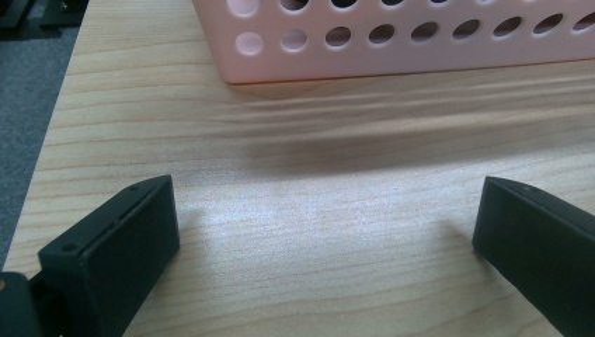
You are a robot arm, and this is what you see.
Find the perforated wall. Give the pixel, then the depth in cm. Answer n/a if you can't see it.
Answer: (420, 35), 16 cm
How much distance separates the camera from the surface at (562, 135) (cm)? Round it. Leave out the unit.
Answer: 15
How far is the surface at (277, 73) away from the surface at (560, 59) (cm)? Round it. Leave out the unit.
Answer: 17
